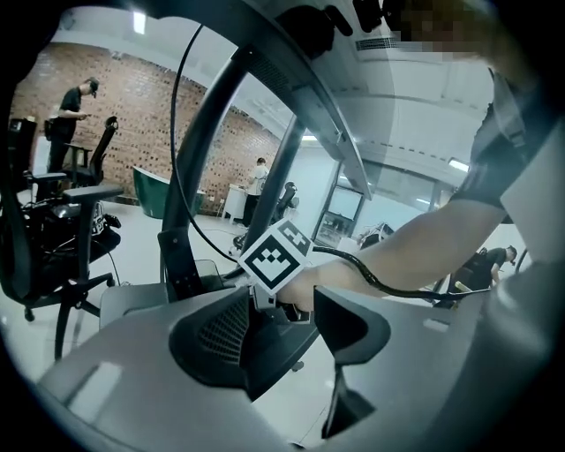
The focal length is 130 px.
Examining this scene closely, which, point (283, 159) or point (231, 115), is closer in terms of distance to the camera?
point (283, 159)

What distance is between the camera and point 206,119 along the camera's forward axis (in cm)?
16.5

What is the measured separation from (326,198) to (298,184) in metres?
0.91

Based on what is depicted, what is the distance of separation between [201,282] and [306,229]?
3673mm

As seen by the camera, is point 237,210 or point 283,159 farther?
point 237,210

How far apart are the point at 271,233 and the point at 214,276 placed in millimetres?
109

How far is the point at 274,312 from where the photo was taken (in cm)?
18.4

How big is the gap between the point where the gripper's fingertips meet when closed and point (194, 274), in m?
0.14

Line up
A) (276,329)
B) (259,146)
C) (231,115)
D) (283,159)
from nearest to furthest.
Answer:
(276,329) → (283,159) → (231,115) → (259,146)

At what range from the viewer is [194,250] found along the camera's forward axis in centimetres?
141.8

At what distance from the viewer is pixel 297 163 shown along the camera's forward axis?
392.2cm

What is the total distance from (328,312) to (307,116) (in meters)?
0.28

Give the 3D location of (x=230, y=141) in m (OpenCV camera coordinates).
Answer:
(-1.147, -1.786, 2.557)

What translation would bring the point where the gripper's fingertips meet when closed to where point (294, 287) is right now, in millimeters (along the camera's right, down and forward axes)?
(7, 31, 54)

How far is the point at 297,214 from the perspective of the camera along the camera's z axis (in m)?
3.81

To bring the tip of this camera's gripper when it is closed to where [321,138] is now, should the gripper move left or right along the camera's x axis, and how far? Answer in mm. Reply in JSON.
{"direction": "right", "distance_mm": 78}

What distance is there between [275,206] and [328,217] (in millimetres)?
3547

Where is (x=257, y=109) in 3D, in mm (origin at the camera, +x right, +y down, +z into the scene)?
(-610, -2668, 2562)

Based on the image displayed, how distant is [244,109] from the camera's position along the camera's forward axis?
2412 mm

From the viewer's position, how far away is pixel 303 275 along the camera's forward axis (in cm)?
16.7

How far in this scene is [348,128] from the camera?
0.688ft

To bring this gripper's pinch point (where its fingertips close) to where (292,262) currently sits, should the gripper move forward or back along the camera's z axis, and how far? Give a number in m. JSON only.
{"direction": "forward", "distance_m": 0.038}

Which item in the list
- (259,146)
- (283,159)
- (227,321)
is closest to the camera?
(227,321)

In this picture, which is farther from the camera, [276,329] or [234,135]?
[234,135]

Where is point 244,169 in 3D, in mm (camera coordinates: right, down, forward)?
(-959, -1305, 3080)

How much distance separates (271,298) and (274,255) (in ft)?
0.21

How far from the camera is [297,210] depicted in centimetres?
386.8
